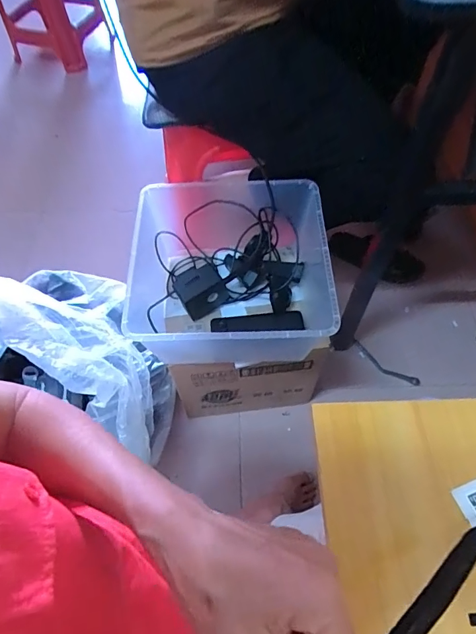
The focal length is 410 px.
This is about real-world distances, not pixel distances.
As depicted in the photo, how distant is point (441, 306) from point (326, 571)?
3.366 ft

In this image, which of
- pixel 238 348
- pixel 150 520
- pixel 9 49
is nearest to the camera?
pixel 150 520

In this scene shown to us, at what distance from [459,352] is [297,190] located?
0.618 m

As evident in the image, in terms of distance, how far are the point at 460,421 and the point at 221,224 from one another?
19.63 inches

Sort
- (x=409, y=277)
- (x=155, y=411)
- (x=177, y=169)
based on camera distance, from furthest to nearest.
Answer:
1. (x=409, y=277)
2. (x=177, y=169)
3. (x=155, y=411)

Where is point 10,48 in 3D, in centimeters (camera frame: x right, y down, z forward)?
(-106.2, -125.3, 193.1)

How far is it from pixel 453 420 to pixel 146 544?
334mm

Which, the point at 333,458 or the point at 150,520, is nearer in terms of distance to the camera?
the point at 150,520

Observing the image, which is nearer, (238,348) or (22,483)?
(22,483)

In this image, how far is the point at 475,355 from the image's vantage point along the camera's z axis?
1.017 meters

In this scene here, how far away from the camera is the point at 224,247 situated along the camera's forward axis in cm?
76.7

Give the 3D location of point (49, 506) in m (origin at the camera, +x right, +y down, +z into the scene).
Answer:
(-0.109, 0.110, 0.239)

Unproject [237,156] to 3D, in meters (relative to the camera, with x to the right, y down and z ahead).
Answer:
(-0.002, -0.326, 0.838)

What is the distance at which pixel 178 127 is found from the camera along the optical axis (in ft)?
2.525

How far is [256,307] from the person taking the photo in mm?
754

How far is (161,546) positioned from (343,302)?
0.794 meters

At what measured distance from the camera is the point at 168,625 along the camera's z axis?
1.066 feet

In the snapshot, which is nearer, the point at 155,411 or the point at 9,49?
the point at 155,411

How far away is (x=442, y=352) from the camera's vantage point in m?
1.032

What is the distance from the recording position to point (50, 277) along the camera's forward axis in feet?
2.883

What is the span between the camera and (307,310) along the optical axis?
745 mm

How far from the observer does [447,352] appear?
3.380 feet

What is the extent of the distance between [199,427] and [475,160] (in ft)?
2.455
